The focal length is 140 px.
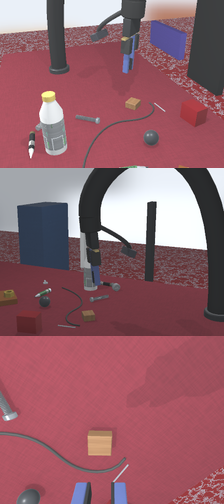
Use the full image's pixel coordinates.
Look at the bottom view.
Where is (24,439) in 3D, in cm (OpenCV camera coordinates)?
(-15.1, 3.3, 23.6)

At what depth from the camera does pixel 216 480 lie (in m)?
1.34

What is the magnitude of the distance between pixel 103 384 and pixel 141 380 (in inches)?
2.19

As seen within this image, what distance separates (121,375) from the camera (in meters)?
0.20

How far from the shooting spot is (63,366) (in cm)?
19.1

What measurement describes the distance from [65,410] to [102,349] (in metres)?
0.11

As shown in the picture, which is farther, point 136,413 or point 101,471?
point 101,471

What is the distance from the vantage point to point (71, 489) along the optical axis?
28.5 centimetres

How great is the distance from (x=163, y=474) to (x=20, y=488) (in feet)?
0.96

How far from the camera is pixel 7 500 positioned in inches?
11.53

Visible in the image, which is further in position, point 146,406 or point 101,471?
point 101,471

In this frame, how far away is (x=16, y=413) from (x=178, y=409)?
25.6 cm

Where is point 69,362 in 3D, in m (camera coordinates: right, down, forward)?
(-0.059, -0.080, 0.190)

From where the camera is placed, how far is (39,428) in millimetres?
228

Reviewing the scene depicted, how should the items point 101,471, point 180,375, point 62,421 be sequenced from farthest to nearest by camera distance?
1. point 101,471
2. point 62,421
3. point 180,375

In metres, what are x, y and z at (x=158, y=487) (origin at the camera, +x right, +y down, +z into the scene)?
(0.098, 0.145, 0.291)

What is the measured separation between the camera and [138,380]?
202 mm

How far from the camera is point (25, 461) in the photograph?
0.25 meters

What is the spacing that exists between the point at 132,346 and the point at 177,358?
0.217ft

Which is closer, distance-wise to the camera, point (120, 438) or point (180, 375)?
point (180, 375)

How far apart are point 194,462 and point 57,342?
0.31 metres

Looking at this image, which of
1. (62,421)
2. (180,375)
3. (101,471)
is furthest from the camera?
(101,471)

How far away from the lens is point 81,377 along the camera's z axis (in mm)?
198
